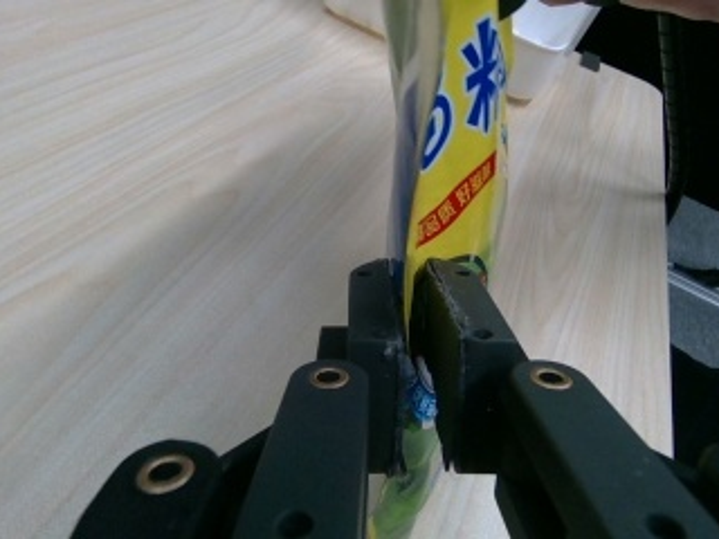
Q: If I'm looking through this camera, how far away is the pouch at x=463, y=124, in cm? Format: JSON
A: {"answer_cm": 10}
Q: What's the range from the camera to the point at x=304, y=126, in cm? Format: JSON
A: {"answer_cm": 31}
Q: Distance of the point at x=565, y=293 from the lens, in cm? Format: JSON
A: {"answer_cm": 26}
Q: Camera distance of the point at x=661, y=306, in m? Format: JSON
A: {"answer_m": 0.27}
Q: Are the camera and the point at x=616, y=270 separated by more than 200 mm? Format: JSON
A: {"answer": true}
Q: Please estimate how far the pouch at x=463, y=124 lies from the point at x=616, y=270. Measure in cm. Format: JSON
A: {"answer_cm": 23}
